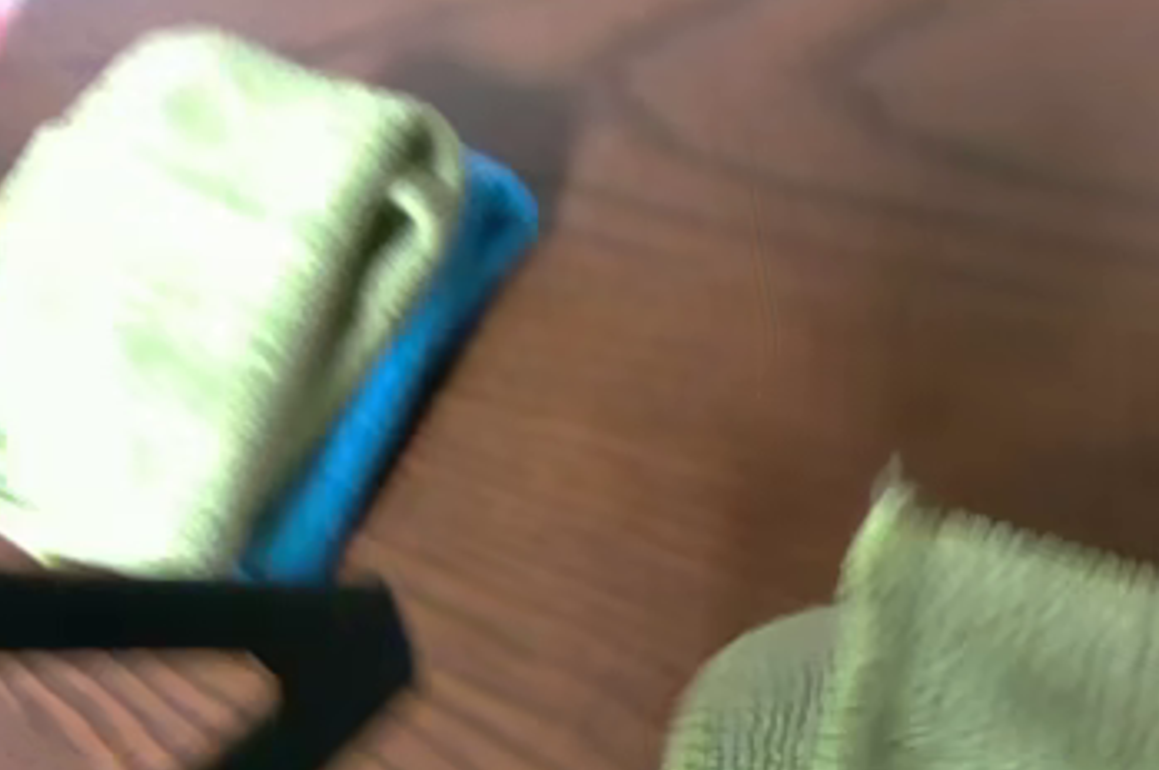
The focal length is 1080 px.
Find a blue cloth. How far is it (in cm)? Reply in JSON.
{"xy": [303, 529], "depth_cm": 29.7}
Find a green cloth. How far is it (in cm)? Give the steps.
Pixel: (187, 273)
Edge pixels: (3, 532), (319, 76)
Size in pixels = √((319 − 3)² + (532 − 76)²) = 555 px
Actual size ≈ 14.8 cm
Depth = focal length × actual size / size in pixels = 1080 × 14.8 / 555 = 28.8 cm
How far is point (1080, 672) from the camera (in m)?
0.187
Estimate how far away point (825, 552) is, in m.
0.230
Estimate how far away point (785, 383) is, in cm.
25.0
